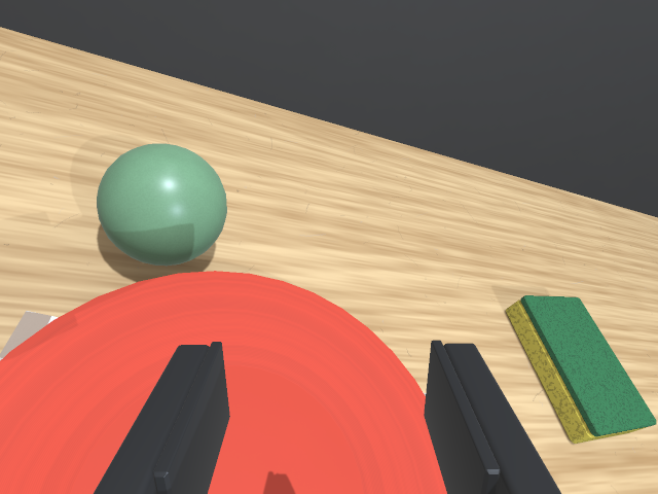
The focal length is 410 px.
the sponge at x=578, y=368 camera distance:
11.6 inches
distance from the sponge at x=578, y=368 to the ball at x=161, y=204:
11.6 inches
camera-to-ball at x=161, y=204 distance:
7.8 inches
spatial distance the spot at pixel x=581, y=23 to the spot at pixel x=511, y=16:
4.0 inches
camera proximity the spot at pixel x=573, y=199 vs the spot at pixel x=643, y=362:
the spot at pixel x=643, y=362
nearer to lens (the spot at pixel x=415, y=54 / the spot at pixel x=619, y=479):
the spot at pixel x=619, y=479
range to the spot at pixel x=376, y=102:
24.2 inches
